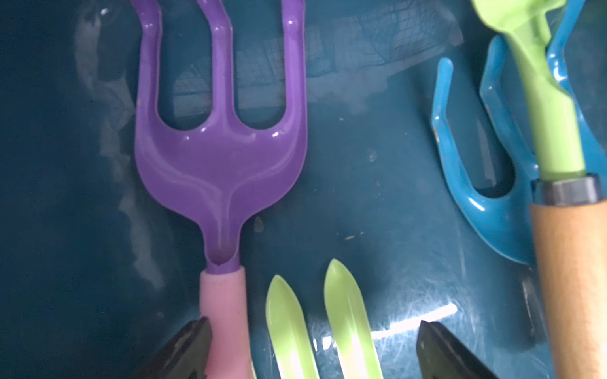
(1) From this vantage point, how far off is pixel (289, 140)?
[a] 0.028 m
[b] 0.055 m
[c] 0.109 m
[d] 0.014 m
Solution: c
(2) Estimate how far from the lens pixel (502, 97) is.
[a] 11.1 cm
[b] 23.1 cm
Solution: a
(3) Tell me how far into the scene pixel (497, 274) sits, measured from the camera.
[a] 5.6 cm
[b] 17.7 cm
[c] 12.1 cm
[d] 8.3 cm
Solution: c
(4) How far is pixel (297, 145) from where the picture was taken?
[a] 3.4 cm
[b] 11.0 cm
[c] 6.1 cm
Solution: b
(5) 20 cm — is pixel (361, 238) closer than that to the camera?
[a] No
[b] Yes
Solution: b
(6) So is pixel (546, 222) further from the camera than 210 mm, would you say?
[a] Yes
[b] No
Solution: b
